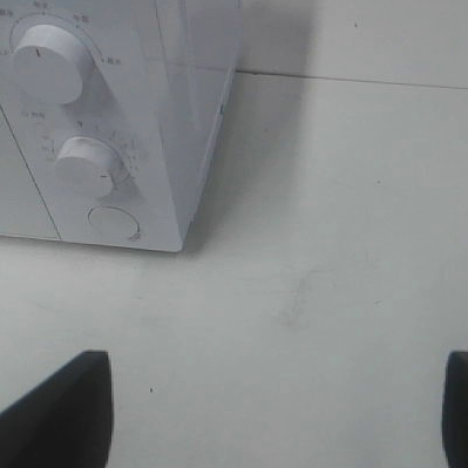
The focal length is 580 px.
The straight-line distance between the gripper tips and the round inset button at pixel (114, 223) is 32.2 cm.
